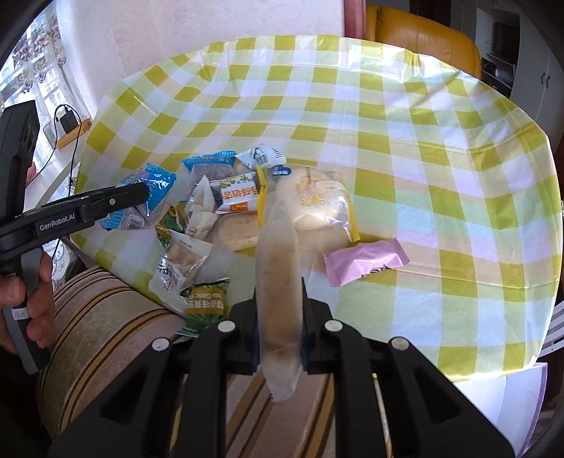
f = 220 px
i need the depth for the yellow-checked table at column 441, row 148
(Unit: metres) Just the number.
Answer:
0.290
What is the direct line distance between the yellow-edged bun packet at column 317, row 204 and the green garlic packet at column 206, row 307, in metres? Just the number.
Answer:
0.135
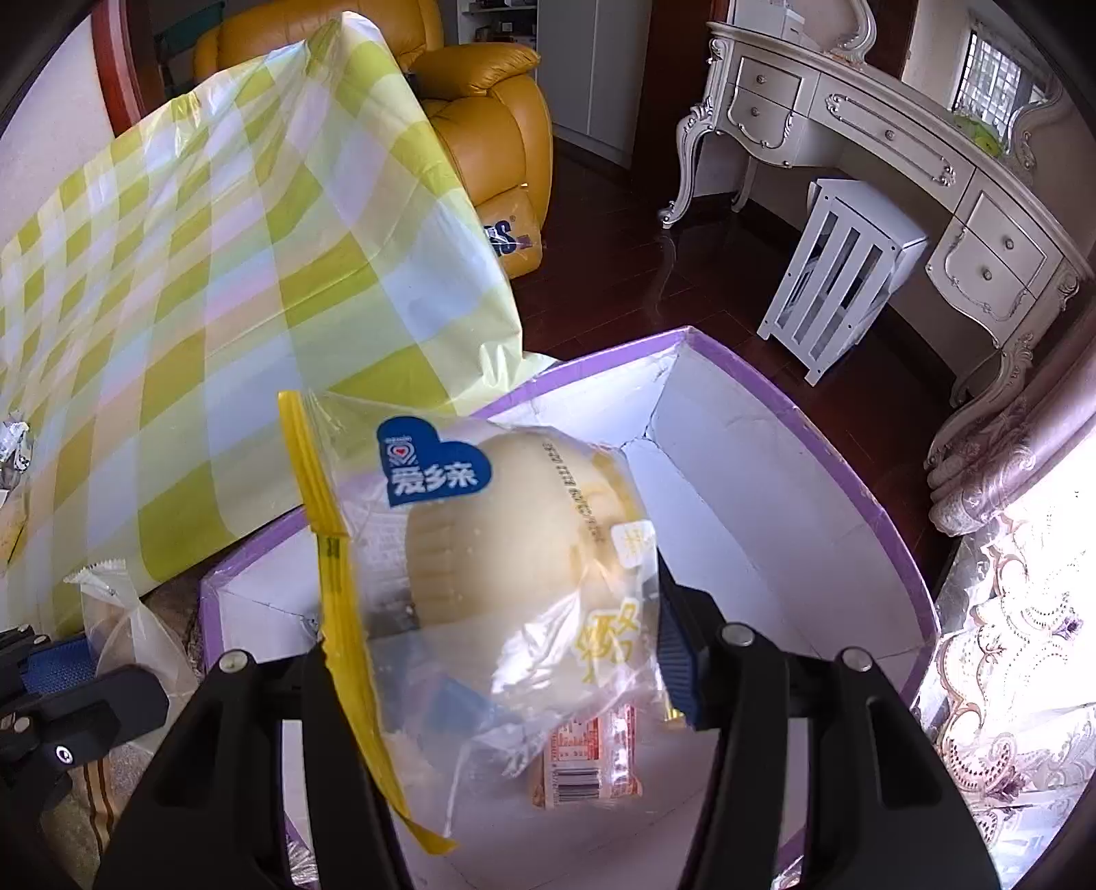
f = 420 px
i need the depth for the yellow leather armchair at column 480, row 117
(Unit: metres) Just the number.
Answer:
0.734
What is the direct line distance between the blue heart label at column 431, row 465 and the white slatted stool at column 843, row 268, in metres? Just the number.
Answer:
1.018
